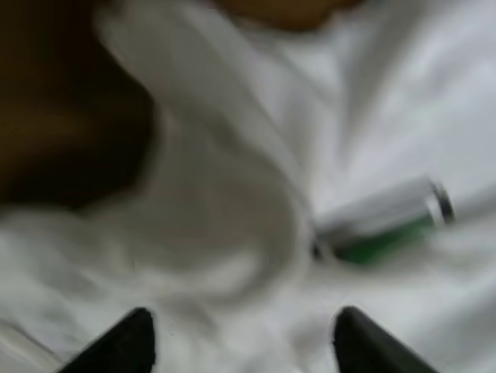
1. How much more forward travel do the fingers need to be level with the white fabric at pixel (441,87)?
Estimated 4.7 inches.
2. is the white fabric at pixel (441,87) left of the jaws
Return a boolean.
false
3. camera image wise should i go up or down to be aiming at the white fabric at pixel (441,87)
Direction: up.
